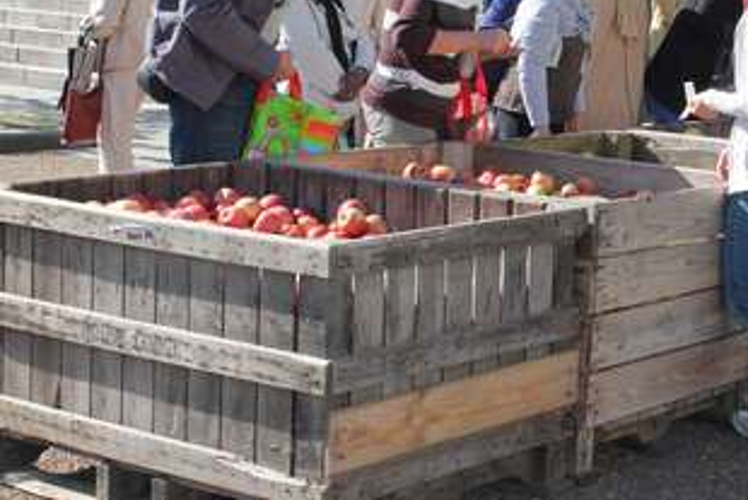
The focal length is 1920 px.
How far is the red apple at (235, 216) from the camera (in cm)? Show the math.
Opposite edges: (218, 214), (253, 219)
True size ≈ 10.4 cm
Size in pixels = √((253 − 218)² + (219 − 214)²) = 35 px
Distance = focal length × true size / size in pixels = 1920 × 10.4 / 35 = 570.5 cm
